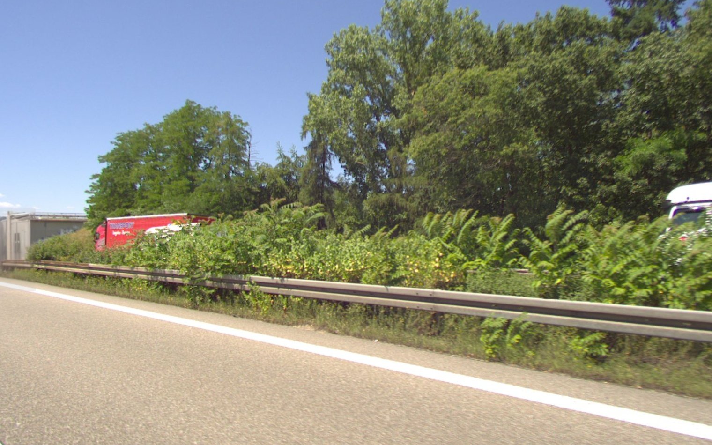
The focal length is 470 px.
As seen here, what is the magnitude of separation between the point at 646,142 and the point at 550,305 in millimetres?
26454

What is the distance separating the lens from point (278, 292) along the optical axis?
28.0 feet

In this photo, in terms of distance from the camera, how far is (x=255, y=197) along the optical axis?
205ft

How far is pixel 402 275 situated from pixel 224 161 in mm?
51184

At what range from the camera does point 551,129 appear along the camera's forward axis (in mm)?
29077

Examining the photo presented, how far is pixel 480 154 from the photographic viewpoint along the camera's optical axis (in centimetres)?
3312

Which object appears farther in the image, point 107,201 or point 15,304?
point 107,201

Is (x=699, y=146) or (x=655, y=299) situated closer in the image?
(x=655, y=299)

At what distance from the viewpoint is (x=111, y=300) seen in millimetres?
11383

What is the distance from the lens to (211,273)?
10.1 m

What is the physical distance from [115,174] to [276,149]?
24.6 meters

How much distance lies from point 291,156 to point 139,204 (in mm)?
20412

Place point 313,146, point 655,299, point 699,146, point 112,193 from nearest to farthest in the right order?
1. point 655,299
2. point 699,146
3. point 313,146
4. point 112,193

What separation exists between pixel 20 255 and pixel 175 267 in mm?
12691

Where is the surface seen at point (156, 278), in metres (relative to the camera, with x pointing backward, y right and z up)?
(-11.34, -4.97, -1.35)

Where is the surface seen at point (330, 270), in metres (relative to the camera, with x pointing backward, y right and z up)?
(-8.44, -0.46, -0.85)

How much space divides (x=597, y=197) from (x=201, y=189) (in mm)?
42436

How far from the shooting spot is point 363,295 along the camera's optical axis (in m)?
7.37

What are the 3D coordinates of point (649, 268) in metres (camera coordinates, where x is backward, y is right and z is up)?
(-5.77, 3.49, -0.53)

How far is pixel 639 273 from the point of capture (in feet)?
19.1

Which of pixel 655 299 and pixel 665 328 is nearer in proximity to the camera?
pixel 665 328

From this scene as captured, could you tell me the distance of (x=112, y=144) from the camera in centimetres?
6339

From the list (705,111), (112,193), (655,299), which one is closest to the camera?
(655,299)
